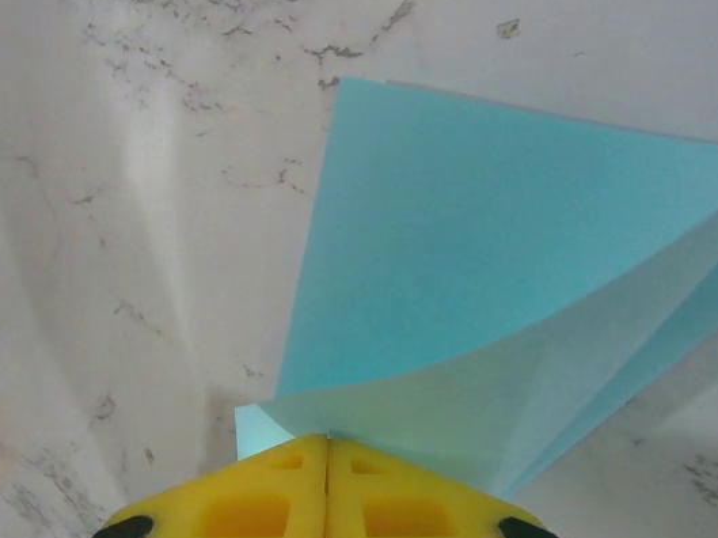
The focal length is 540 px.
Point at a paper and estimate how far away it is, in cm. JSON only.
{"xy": [513, 264], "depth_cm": 8.6}
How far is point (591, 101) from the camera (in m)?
0.089
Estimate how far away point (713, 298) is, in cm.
7.6
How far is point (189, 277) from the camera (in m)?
0.151
